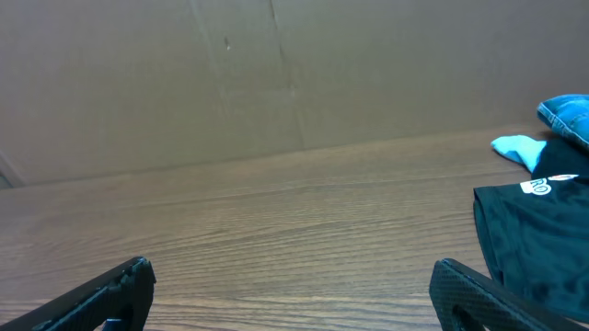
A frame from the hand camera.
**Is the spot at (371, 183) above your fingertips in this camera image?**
Yes.

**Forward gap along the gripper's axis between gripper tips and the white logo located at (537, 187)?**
0.234m.

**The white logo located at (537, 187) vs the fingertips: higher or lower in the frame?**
Higher.

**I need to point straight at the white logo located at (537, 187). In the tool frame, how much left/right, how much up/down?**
Right: 0.285m, then down: 0.096m.

